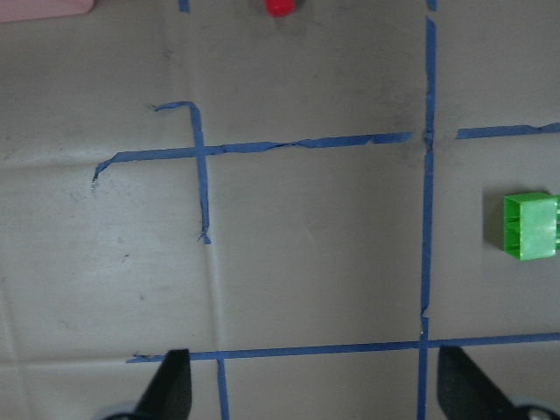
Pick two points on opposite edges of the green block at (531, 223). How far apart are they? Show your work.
Real size ~ 6.7 cm
Endpoints: (531, 193), (531, 259)
Apparent size = 259 - 193 = 66 px
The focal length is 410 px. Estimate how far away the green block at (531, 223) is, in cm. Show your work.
Depth = focal length * real size / apparent size = 410 * 6.7 / 66 = 41.6 cm
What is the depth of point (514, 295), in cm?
46.1
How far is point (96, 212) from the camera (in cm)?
44.7
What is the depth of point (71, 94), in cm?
41.8
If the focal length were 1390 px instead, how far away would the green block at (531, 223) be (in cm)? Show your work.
Depth = focal length * real size / apparent size = 1390 * 6.7 / 66 = 141.1 cm
